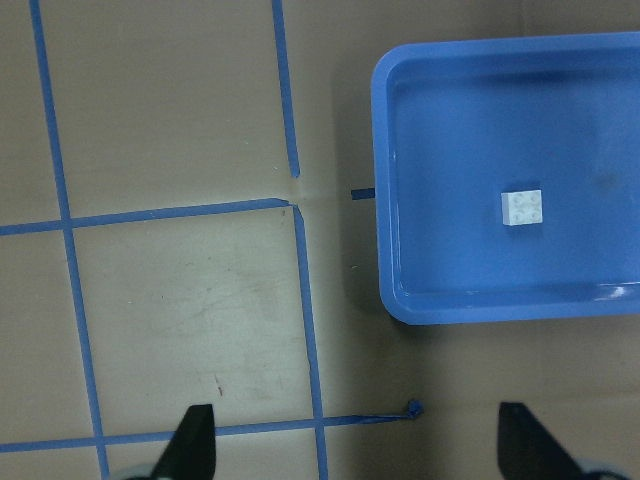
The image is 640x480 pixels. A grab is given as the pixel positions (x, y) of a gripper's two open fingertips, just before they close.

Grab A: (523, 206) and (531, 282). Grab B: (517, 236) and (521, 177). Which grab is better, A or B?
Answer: B

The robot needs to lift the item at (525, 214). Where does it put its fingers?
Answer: [[490, 210], [545, 204]]

